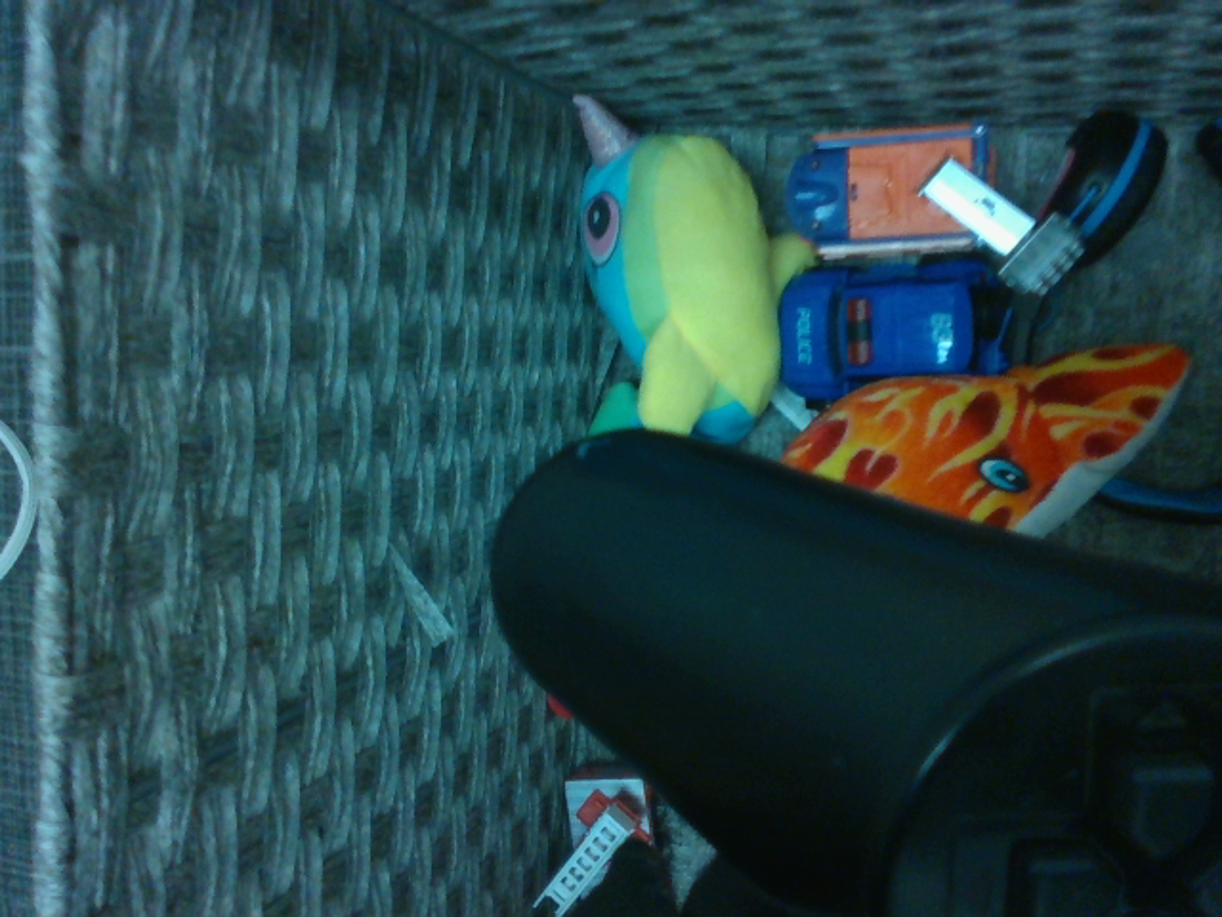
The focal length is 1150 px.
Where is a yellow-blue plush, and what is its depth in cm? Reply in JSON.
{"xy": [690, 287], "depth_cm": 51.8}
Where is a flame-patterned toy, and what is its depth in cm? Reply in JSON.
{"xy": [974, 447], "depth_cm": 46.3}
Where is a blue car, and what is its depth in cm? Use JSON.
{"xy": [886, 333], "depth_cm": 50.8}
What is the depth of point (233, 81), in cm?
33.7
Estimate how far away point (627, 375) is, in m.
0.604
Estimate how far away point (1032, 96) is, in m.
0.485
